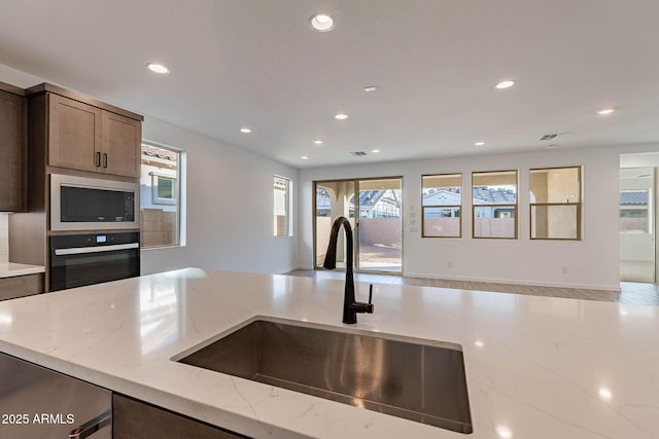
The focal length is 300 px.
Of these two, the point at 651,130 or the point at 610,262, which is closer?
the point at 651,130

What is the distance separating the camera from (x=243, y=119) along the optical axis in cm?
384

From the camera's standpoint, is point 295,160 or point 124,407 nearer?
point 124,407

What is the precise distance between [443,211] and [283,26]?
17.0 feet

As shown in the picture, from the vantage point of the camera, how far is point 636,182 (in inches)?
236

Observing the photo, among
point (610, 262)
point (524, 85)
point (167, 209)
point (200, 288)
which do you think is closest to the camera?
point (200, 288)

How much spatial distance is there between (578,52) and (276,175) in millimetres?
5166

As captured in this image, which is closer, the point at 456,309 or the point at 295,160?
the point at 456,309

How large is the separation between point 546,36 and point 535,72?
589 millimetres

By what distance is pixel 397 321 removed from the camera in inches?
40.1

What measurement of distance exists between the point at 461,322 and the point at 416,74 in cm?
232

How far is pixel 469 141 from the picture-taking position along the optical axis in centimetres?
492

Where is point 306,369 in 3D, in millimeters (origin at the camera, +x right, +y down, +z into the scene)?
(-79, 512, 1030)

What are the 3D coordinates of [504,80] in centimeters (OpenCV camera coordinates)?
(160, -127, 277)

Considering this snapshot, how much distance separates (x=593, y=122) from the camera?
13.1ft

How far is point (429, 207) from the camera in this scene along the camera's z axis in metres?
6.39

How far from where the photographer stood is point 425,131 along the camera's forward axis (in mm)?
4348

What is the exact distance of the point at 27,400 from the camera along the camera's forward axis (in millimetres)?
789

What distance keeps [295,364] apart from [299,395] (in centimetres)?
49

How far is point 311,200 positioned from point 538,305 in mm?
6305

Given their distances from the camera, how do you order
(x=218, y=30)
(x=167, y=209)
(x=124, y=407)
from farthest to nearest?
1. (x=167, y=209)
2. (x=218, y=30)
3. (x=124, y=407)

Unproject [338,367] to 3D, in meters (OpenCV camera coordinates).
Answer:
(0.03, 0.48, 0.98)

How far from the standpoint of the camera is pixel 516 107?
3438mm
